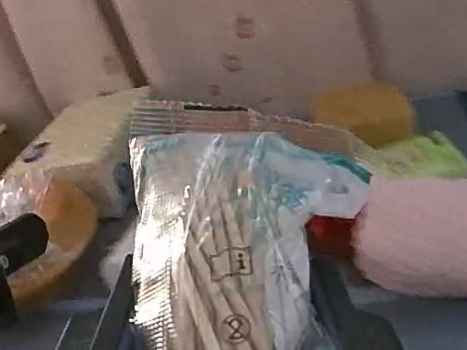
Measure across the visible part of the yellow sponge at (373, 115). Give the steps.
Real span ≈ 6.5 cm
Endpoints: (314, 115), (414, 115)
Span in pixels = 414 - 314 = 100 px
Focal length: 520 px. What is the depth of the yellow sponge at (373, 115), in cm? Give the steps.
Distance = focal length · real span / span in pixels = 520 · 6.5 / 100 = 33.8 cm
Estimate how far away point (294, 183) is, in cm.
11.9
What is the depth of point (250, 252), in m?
0.104
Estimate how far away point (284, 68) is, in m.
0.423
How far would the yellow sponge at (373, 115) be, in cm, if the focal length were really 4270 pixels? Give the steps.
Distance = focal length · real span / span in pixels = 4270 · 6.5 / 100 = 277.6 cm
